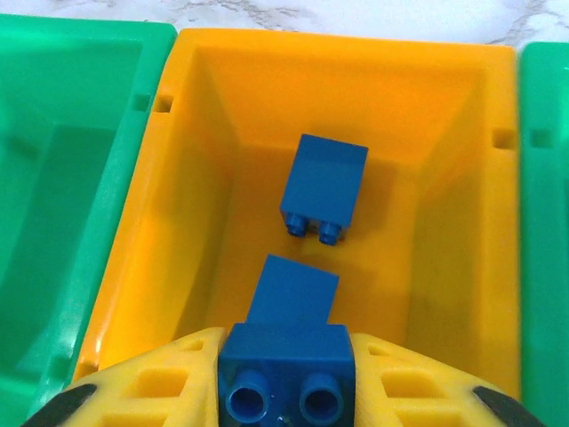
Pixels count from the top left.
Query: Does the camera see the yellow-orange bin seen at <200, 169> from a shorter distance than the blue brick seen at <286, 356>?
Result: no
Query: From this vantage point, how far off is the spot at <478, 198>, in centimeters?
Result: Estimated at 10.7 cm.
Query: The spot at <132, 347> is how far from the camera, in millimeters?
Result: Around 118 mm.
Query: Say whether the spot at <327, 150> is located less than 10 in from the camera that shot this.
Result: yes
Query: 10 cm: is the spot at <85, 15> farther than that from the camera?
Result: yes
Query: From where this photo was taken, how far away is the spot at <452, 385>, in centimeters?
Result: It's 6.4 cm away.
